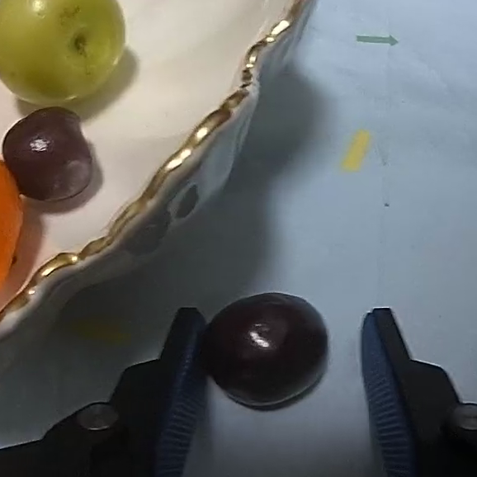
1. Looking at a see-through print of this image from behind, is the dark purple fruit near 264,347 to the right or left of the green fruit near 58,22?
Left
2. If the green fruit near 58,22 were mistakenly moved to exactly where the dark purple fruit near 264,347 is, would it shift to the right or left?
Right
